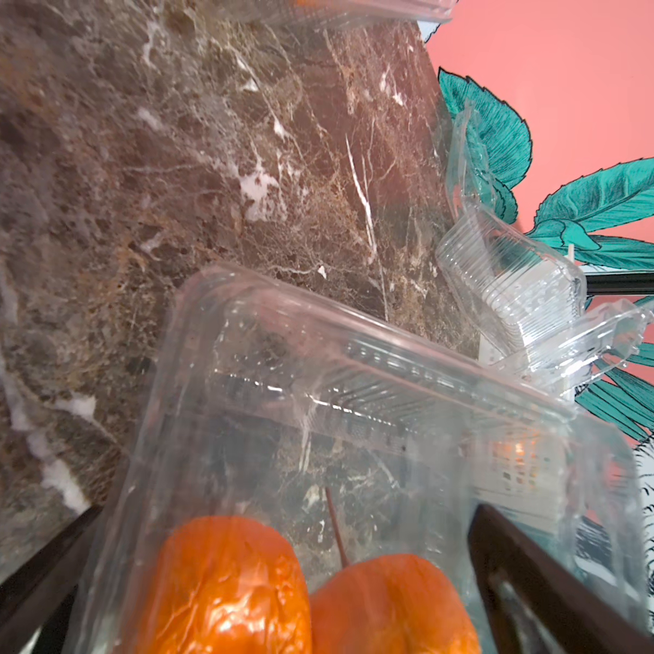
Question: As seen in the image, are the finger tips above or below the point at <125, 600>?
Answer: In the image, the finger tips are above the point at <125, 600>.

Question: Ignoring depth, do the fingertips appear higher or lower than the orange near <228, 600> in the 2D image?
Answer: In the 2D image, the fingertips appear higher than the orange near <228, 600>.

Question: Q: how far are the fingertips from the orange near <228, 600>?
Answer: Close to 0.020 meters.

